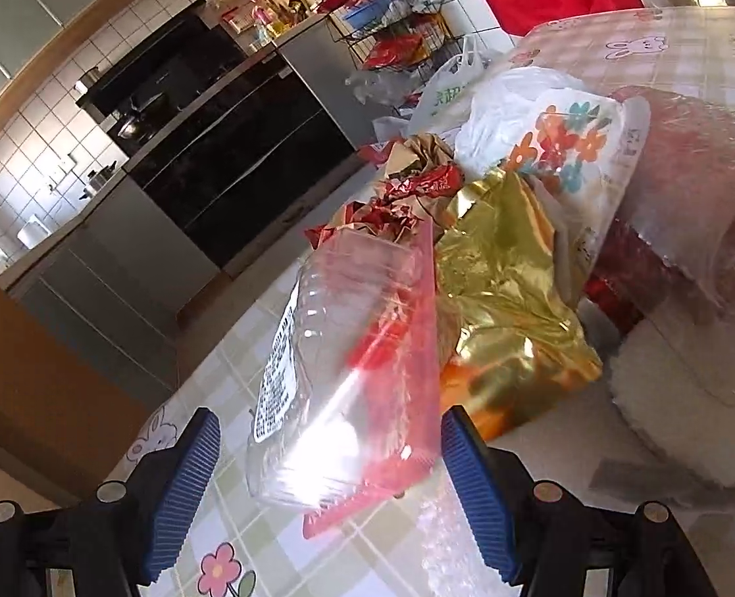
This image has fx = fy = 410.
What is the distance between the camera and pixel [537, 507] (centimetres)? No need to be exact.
That's 7 cm.
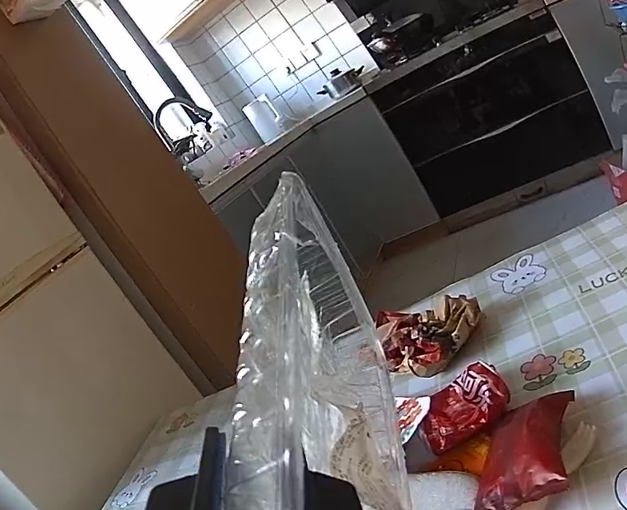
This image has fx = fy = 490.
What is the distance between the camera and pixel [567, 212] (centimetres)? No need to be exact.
That's 181 cm.
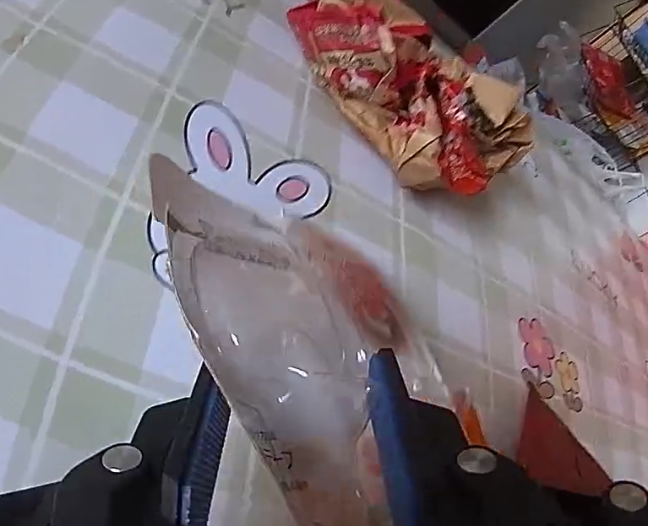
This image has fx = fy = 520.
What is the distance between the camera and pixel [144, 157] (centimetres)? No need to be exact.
That's 18 cm.
